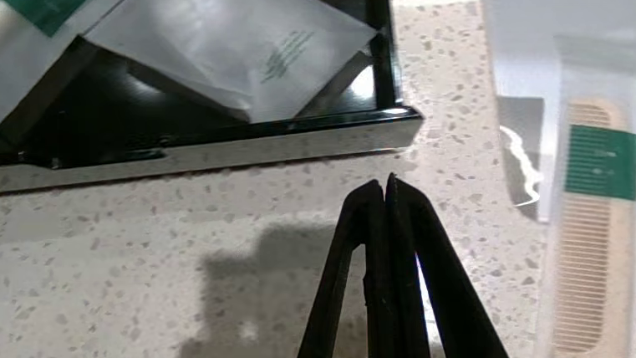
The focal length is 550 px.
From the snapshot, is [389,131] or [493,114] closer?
[389,131]

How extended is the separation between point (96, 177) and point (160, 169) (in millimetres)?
27

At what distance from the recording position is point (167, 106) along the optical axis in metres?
0.228

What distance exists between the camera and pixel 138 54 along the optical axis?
0.202m

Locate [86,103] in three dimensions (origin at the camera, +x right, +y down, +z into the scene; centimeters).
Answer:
(-9.6, -3.1, 23.1)

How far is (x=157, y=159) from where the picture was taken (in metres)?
0.196

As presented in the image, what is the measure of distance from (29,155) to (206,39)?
0.073 m

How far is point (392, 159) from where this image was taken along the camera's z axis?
0.224 m

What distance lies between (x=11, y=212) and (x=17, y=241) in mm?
12

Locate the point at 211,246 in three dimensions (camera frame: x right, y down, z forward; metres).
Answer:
(-0.043, 0.028, 0.220)

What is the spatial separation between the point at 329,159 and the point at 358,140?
3.1 cm

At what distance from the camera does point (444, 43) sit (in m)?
0.235

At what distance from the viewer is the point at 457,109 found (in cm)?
22.8

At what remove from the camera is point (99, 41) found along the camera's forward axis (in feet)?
0.661

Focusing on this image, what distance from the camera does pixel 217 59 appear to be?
0.204 m

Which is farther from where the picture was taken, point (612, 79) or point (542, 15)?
point (542, 15)

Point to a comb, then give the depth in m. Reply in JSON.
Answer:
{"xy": [593, 296], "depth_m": 0.204}

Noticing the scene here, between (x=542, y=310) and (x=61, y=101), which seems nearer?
(x=542, y=310)
